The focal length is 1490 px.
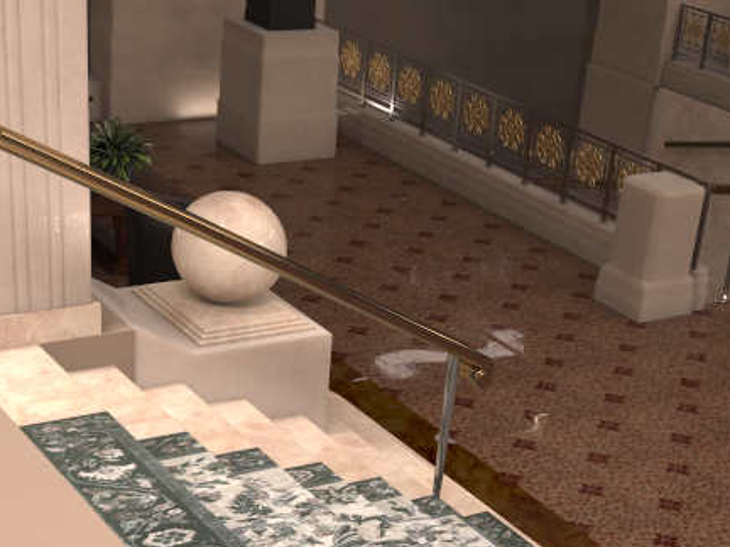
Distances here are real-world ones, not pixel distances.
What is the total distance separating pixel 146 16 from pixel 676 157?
5830 mm

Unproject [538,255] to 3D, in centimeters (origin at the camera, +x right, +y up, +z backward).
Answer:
(119, 11, -1043)

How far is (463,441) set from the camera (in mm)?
7584

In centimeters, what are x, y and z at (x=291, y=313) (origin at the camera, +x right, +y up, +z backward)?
(-32, -18, -669)

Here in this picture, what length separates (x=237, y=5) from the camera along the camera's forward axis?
12.9 metres

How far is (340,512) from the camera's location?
5576 mm

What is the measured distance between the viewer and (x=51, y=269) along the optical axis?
230 inches

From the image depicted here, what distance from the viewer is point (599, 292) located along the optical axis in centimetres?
967

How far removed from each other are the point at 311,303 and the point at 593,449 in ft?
7.63

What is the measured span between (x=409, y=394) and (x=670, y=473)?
1.49m

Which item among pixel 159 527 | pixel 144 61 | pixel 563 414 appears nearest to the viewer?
pixel 159 527

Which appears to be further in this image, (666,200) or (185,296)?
(666,200)

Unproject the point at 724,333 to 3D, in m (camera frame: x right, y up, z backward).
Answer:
(2.23, -0.37, -9.33)

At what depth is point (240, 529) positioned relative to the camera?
4903mm

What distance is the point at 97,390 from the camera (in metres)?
5.84

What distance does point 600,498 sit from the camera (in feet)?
23.3

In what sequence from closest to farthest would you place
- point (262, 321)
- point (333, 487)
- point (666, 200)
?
1. point (333, 487)
2. point (262, 321)
3. point (666, 200)

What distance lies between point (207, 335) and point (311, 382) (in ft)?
1.80

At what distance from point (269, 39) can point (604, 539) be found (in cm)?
601

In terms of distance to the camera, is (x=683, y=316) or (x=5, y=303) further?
(x=683, y=316)

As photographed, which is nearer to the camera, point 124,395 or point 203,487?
point 203,487

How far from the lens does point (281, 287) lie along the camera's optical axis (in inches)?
372

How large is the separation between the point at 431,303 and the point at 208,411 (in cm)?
355
